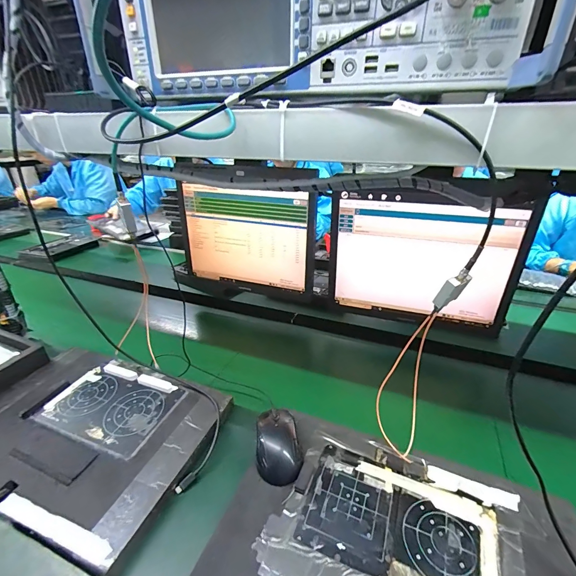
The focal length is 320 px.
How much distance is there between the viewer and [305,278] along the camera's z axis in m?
0.767

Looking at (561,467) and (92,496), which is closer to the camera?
(92,496)

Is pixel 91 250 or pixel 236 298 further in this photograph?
pixel 91 250

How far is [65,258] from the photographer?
3.848 feet

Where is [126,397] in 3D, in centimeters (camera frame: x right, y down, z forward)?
(-26.7, 18.1, 52.5)

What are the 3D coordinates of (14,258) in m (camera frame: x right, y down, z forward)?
(-0.938, -0.100, 1.095)

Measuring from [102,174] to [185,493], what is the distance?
1680 millimetres

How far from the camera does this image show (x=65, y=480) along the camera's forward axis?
41.1 centimetres

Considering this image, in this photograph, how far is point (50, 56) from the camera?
16.34 inches

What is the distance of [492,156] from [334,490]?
0.410 meters

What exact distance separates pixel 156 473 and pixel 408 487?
328 mm

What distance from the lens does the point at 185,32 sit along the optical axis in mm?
427

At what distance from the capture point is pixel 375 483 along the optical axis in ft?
1.323

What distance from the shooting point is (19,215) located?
1624mm

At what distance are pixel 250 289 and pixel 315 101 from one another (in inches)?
21.57

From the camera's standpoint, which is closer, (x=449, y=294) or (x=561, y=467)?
(x=449, y=294)

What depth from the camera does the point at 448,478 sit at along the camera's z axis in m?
0.401

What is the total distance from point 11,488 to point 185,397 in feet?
0.764

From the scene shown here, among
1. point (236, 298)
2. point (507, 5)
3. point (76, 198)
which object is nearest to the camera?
point (507, 5)

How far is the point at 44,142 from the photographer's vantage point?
42.8 centimetres

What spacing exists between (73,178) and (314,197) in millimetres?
1588

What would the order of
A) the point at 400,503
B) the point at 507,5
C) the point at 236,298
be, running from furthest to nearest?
the point at 236,298, the point at 400,503, the point at 507,5

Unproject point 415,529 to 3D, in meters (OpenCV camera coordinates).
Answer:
(0.146, 0.276, 0.357)
